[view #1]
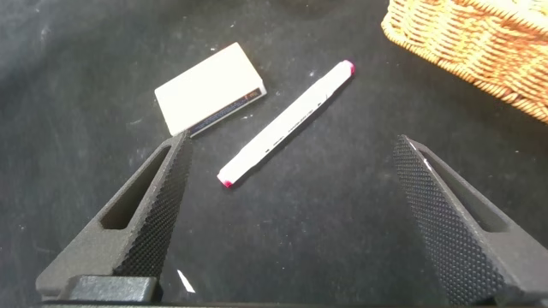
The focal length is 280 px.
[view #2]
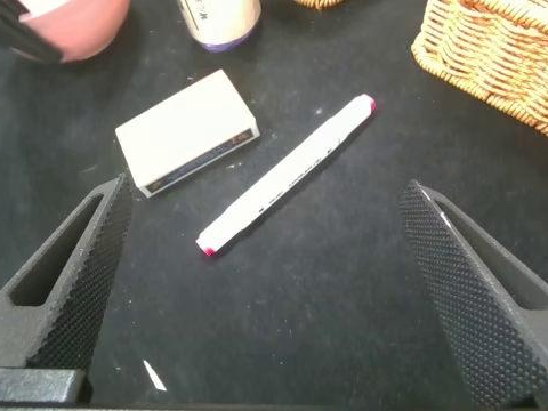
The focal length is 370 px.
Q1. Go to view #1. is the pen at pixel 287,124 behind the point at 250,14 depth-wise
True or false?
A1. false

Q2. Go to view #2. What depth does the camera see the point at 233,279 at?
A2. Maybe 9.1 in.

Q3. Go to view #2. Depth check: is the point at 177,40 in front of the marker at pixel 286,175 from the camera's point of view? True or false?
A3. false

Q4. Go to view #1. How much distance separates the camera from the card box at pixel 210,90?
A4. Around 10.2 in.

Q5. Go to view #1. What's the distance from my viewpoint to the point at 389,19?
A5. Roughly 9.8 in.

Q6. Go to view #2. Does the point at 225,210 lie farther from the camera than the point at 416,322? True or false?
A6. true

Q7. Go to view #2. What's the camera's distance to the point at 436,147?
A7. Roughly 9.6 in from the viewpoint.

